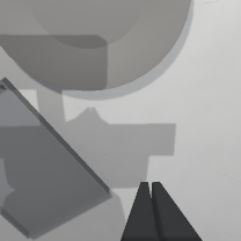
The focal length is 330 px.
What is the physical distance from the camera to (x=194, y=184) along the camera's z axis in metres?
0.426

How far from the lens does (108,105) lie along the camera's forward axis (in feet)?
1.213

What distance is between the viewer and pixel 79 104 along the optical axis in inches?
14.54

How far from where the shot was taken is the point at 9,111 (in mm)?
372

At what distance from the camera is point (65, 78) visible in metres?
0.338

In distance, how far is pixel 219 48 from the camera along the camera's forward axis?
33.3 cm

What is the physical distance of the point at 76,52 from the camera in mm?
331

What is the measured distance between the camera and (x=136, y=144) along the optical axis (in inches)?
15.57
